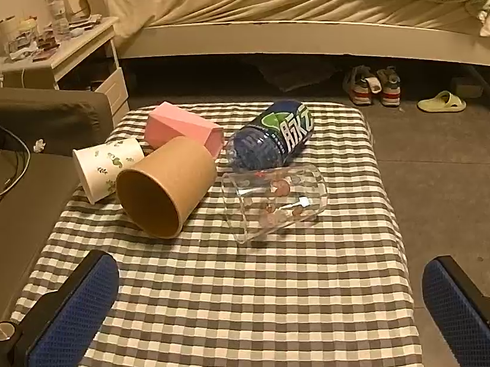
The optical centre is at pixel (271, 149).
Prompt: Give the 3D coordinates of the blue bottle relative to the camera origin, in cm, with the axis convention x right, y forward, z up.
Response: (-0.1, 42.1, 1.1)

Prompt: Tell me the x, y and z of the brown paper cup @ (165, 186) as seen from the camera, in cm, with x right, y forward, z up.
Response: (-10.1, 33.6, -3.4)

